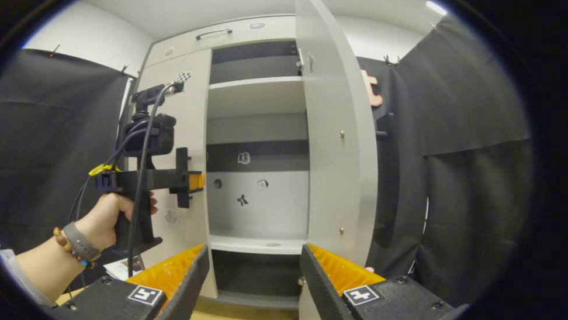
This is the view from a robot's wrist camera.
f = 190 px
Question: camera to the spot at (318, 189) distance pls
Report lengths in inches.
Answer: About 12 in

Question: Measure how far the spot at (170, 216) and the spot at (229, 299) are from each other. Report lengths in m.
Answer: About 0.34 m

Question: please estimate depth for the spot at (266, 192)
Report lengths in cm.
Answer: About 68 cm

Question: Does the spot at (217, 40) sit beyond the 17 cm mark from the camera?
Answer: Yes

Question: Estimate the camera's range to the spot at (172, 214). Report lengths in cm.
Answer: About 38 cm

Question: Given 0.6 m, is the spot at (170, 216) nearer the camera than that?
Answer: Yes

